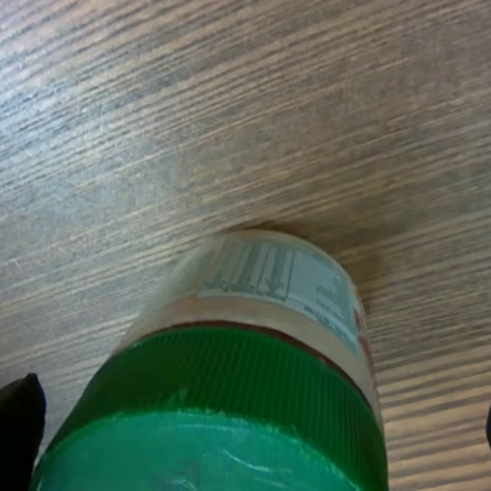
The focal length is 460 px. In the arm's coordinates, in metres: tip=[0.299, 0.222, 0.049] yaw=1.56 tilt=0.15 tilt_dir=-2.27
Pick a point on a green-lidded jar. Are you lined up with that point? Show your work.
Green-lidded jar: pixel (228, 404)
Going straight down, the gripper lands at: (287, 280)
Offset right in the picture ≈ -0.002 m
Offset up in the picture ≈ 0.022 m (measured parallel to the ground, though from here the point appears below the landing spot)
Picture right, in the arm's axes = (cos(yaw), sin(yaw)) = (cos(1.56), sin(1.56)) = (0.011, 1.000)
Picture up, in the arm's axes = (-sin(yaw), cos(yaw)) = (-1.000, 0.011)
Move = offset right · picture right + offset up · picture up = -0.002 · (0.011, 1.000) + 0.022 · (-1.000, 0.011) = (-0.022, -0.002) m
Target = tip + move = (0.299, 0.222) + (-0.022, -0.002) = (0.277, 0.220) m
Length of the move = √((-0.022)² + (-0.002)²) = 0.022 m
Lined up (within 0.02 m)? 0.022 ≥ 0.02, so no
